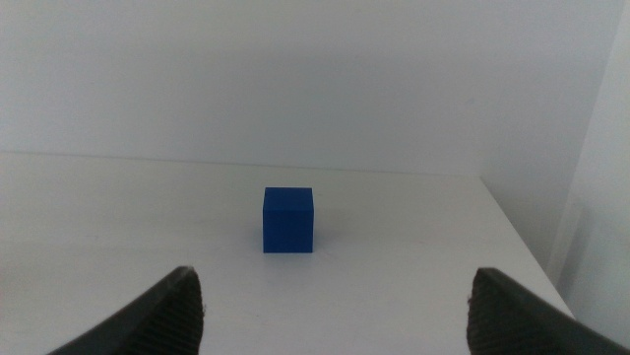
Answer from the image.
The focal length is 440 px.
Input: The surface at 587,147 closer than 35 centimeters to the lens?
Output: no
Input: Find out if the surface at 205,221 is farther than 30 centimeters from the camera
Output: yes
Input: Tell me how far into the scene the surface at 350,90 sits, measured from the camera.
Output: 62 centimeters
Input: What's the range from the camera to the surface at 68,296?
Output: 38 centimeters
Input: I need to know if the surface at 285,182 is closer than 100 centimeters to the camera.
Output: yes
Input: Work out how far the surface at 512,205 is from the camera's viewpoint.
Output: 67 centimeters
